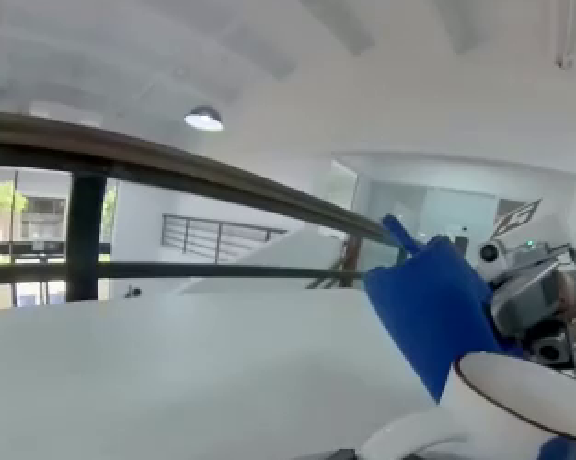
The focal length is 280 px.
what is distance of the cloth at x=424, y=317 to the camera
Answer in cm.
Close to 11.8 centimeters.
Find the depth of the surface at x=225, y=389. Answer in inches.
8.4 inches from the camera.
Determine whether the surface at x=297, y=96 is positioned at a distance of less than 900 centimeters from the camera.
Yes
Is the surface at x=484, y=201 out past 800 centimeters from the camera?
No
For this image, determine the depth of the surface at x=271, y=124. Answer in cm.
Approximately 486.7 centimeters.
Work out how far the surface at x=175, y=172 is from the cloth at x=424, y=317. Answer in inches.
The distance is about 22.2 inches.
